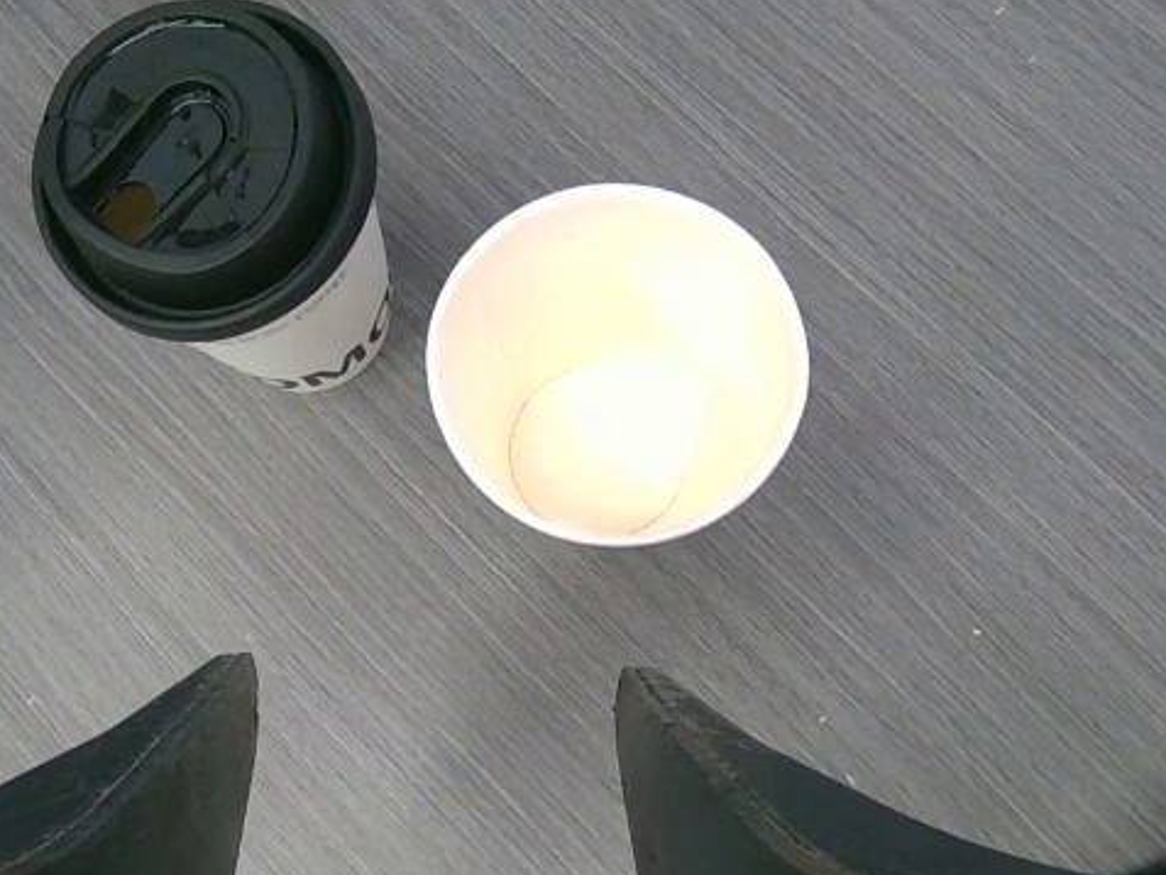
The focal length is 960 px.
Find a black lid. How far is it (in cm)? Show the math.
Pixel: (191, 169)
Edge pixels: (67, 75), (315, 245)
Size in the image = √((315 − 67)² + (245 − 75)²) = 301 px
True size ≈ 7.5 cm
Distance from the camera = focal length × true size / size in the image = 960 × 7.5 / 301 = 23.9 cm
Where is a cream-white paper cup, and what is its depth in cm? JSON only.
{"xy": [617, 336], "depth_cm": 30.6}
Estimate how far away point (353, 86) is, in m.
0.24
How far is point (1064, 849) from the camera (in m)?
0.31
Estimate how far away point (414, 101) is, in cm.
35.3
